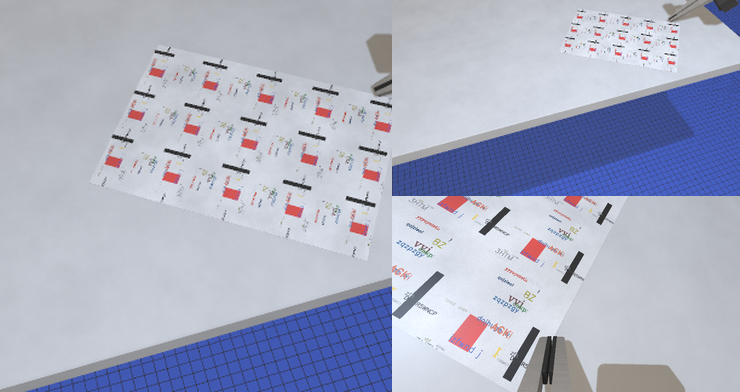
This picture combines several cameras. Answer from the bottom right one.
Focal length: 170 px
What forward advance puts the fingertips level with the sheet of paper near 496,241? 4.3 centimetres.
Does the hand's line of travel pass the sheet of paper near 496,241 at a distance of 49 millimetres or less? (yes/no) No.
